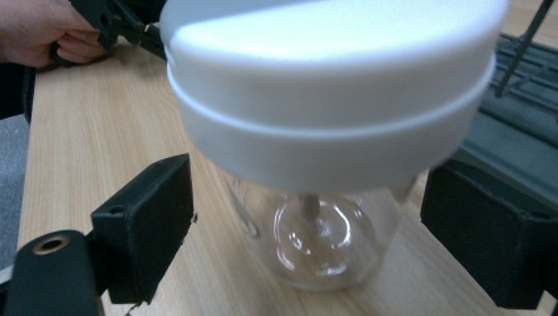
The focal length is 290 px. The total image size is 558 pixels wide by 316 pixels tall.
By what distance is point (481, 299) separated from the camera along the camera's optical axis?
0.12m

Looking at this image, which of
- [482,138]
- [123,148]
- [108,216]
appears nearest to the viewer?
[108,216]

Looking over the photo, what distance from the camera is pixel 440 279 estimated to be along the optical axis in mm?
129

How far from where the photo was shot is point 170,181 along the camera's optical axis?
77mm

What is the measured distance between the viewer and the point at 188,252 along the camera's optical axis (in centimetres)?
14.8

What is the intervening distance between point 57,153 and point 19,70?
0.18 metres

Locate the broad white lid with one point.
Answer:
[329,99]

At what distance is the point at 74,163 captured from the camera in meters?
0.20

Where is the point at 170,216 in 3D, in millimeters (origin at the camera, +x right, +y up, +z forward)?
(-29, -16, 77)

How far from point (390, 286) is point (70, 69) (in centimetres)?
37.3

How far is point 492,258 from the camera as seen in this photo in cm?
6.8

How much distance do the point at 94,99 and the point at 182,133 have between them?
115 mm

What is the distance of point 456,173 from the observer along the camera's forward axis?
78 mm

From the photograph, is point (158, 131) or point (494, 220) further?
point (158, 131)

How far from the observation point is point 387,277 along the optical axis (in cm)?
13.2

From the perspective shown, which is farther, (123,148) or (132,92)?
(132,92)

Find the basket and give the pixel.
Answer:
(520, 73)

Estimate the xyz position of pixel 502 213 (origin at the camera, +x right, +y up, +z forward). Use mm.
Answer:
(51, -13, 65)

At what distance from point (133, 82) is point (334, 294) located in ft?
0.87
